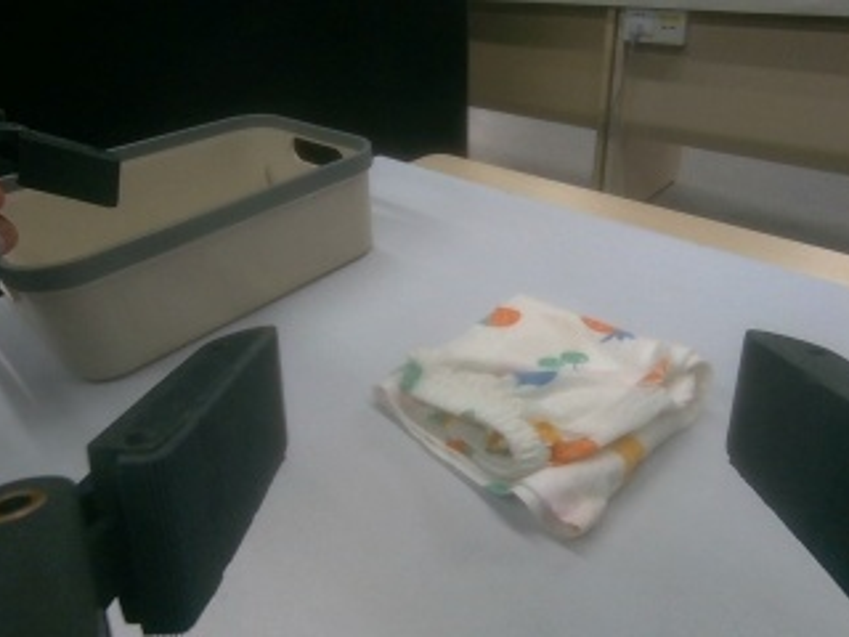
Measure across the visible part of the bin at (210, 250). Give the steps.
Actual size: about 24.3 cm
Edges: (26, 302), (369, 153)
Apparent size = sqrt((369 - 26)^2 + (302 - 153)^2) = 374 px
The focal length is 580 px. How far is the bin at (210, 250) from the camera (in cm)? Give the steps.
Depth = focal length * actual size / apparent size = 580 * 24.3 / 374 = 37.7 cm
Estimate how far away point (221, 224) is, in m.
0.37
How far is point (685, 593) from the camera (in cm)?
23.3
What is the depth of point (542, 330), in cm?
37.0
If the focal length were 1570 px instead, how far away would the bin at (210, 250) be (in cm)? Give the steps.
Depth = focal length * actual size / apparent size = 1570 * 24.3 / 374 = 102.0 cm
